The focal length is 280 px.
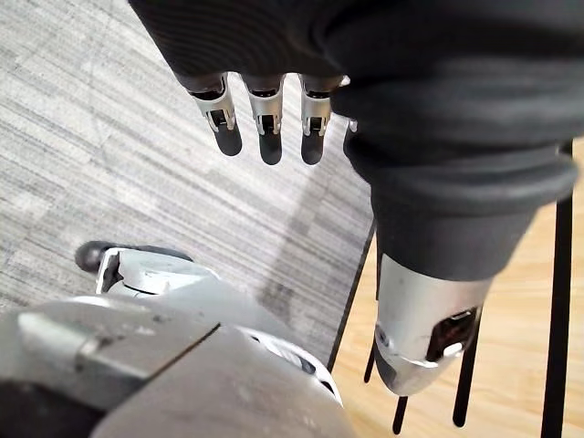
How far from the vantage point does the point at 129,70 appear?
0.594 m

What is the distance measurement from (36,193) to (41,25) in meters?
0.352

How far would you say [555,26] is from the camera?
0.039 meters

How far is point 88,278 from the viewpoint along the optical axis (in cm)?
51.0

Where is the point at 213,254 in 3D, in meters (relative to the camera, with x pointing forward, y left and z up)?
(0.595, 0.184, -0.058)

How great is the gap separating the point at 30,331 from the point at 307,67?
117 millimetres

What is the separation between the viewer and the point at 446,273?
7.3 centimetres

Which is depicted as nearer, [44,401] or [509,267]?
[44,401]

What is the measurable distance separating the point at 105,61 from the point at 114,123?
0.452 ft

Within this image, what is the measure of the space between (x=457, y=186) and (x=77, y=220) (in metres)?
0.649

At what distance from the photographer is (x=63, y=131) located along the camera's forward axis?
534 millimetres

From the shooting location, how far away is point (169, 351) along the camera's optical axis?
0.323 ft

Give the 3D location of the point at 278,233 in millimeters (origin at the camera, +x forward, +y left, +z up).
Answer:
(656, 50, -14)

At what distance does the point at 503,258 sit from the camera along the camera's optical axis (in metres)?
0.070

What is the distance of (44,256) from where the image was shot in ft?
1.611

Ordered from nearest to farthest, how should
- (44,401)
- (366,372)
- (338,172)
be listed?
(44,401)
(366,372)
(338,172)

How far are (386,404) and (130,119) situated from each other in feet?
2.296

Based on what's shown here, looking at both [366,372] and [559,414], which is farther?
[366,372]

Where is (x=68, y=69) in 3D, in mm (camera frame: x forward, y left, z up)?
(553, 463, 316)

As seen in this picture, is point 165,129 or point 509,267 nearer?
point 509,267

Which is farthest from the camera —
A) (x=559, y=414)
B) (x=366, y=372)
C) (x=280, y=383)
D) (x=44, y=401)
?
(x=366, y=372)

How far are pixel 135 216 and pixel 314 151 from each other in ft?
1.617

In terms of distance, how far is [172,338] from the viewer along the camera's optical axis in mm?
110
